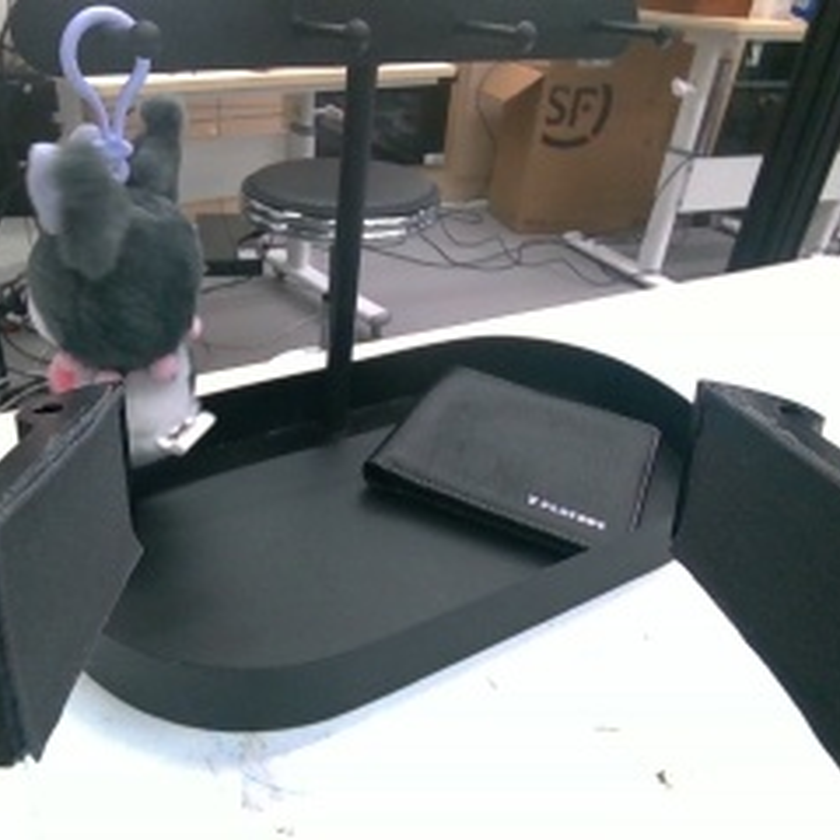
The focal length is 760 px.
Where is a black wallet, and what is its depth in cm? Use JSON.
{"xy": [516, 460], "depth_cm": 33.4}
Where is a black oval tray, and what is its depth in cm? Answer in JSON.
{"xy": [299, 614], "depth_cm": 27.2}
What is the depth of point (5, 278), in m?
1.964
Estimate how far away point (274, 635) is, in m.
0.263
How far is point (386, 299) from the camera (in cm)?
207.2
